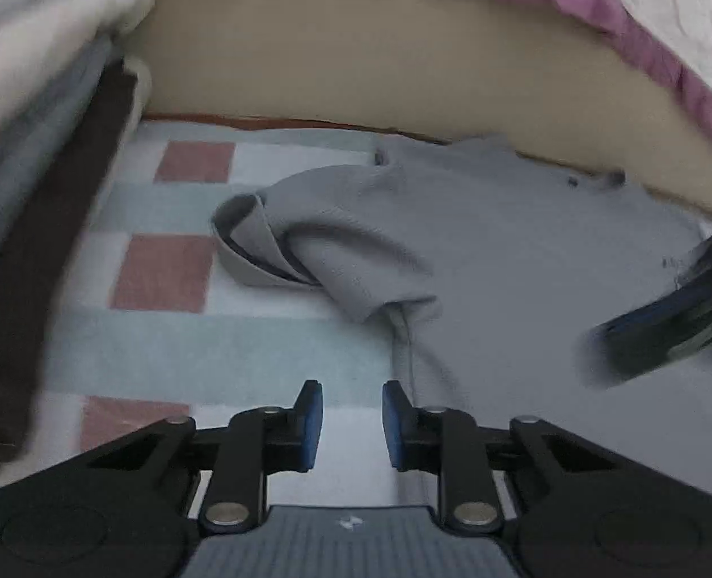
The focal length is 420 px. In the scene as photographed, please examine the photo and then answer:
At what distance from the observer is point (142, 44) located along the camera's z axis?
1.059 ft

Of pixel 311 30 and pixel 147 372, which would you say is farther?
pixel 311 30

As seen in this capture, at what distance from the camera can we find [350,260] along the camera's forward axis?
0.28 m

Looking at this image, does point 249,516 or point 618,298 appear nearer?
point 249,516

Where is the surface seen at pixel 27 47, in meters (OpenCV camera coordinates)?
(-0.167, -0.125, 0.141)

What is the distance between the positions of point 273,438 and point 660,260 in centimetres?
50.9

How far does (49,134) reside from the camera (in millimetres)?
191

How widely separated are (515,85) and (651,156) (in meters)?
0.27

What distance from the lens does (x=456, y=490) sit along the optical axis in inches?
2.58

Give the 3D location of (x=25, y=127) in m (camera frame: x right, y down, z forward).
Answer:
(-0.180, -0.090, 0.168)

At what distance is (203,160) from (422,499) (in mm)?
332

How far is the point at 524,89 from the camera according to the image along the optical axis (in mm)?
406

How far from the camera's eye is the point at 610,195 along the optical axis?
1.587 ft

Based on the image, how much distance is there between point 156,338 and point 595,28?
1.635 ft

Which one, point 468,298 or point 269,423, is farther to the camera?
point 468,298

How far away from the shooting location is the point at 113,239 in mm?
283

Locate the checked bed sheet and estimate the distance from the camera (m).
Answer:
(207, 339), 0.252 m

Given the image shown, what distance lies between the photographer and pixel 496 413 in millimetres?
254
